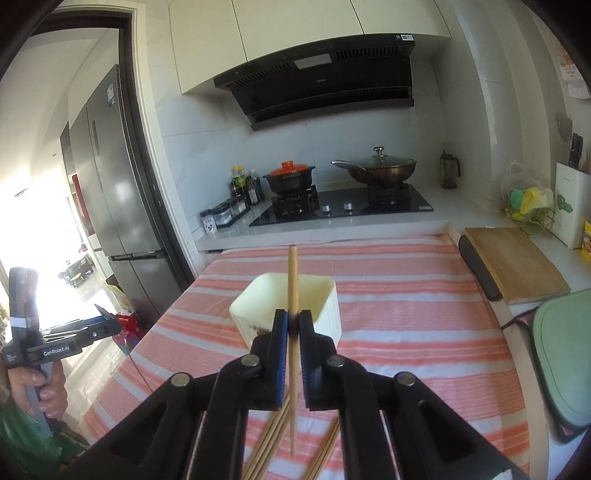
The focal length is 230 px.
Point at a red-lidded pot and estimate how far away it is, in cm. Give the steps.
Position in the image: (290, 179)
Endpoints: (268, 183), (311, 171)
Size in the image = √((311 - 268)² + (183 - 171)²) = 45 px
True size ≈ 20.5 cm
Distance = focal length × true size / size in the image = 230 × 20.5 / 45 = 104.8 cm
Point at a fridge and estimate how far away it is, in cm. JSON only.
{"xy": [146, 274], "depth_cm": 114.7}
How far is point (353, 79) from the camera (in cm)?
79.6
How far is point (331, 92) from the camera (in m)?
0.87
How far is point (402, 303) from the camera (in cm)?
44.2
